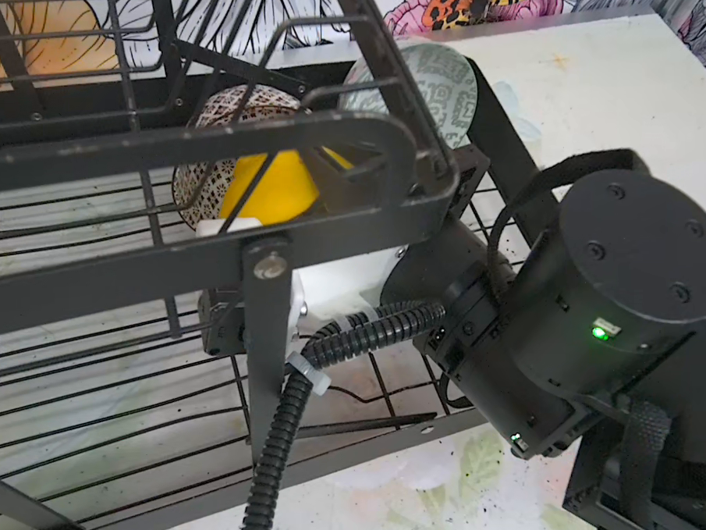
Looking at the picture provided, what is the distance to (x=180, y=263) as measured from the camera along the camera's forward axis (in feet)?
0.425

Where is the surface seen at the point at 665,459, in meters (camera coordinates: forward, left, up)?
(0.197, -0.124, -0.072)

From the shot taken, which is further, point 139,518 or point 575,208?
point 139,518

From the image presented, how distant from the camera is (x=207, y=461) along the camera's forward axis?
12.87 inches

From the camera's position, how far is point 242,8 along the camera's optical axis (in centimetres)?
50.6

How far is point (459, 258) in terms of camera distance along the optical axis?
236 mm

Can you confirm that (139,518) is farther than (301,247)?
Yes

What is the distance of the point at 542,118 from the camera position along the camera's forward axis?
556 mm

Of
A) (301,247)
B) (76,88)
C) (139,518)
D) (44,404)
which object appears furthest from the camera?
(76,88)

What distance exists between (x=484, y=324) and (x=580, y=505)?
81 millimetres

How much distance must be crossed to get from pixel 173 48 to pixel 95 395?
22.0 centimetres

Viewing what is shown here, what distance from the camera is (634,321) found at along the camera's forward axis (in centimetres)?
14.9

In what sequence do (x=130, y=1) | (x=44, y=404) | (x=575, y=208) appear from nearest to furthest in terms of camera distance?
1. (x=575, y=208)
2. (x=44, y=404)
3. (x=130, y=1)

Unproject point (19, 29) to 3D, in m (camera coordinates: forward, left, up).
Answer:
(0.462, 0.274, 0.179)

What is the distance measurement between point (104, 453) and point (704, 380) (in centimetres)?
31.8

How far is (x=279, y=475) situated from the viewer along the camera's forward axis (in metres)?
0.174

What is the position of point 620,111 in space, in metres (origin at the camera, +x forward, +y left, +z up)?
(0.585, -0.296, 0.157)

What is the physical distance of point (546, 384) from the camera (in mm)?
188

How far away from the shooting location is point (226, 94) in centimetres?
34.2

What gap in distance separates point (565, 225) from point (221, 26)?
0.458m

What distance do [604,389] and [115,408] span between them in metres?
0.289

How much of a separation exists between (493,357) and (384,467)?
0.511 feet
